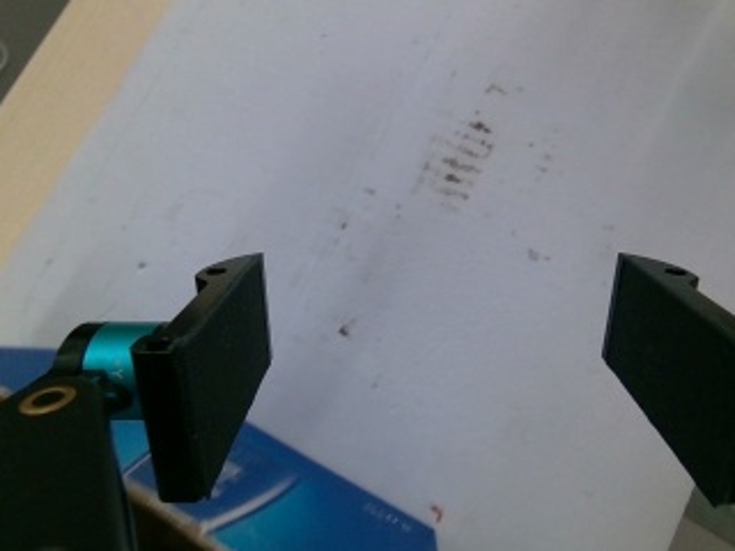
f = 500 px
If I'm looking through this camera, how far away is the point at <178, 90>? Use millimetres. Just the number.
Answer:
389
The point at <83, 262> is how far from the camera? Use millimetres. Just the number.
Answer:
370
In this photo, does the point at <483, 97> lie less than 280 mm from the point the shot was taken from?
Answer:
No.
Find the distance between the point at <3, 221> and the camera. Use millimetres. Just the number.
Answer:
389
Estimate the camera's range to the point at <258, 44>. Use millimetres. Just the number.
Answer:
391
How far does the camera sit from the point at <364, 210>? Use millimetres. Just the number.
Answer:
364
